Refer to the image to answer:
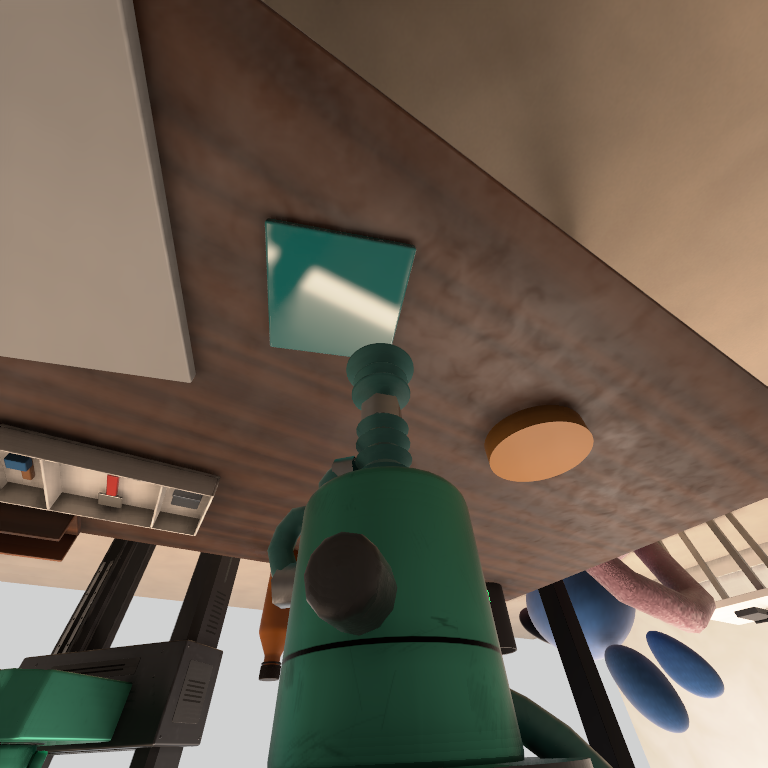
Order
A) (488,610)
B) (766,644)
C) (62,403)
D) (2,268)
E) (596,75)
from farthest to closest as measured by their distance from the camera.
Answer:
(766,644) > (596,75) > (62,403) > (2,268) > (488,610)

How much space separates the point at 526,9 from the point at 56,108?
3.098ft

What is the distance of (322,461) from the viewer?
44.1 cm

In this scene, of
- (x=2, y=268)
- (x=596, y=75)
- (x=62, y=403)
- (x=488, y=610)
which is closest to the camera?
(x=488, y=610)

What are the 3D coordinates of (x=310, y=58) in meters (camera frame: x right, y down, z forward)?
(-0.041, -0.180, 0.186)

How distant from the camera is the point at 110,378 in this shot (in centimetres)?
33.4

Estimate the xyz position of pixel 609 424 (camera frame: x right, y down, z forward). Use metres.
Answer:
(0.274, 0.049, 0.410)

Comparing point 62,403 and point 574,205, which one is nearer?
point 62,403

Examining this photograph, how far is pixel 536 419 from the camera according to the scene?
371 millimetres

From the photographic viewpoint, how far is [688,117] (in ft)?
2.74

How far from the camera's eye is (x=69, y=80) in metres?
0.18

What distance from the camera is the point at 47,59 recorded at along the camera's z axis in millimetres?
173

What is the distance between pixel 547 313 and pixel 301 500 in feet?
1.36

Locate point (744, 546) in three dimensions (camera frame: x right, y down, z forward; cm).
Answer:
(294.3, 132.6, 275.2)

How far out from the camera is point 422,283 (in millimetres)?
278

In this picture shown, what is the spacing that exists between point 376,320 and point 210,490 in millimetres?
321

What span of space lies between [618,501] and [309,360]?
1.777ft

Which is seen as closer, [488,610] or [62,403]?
[488,610]

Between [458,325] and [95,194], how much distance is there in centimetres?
27.6

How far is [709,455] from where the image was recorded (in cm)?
46.3

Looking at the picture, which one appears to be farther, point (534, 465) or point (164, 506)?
point (164, 506)

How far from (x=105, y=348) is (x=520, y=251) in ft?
1.17

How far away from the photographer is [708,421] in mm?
413
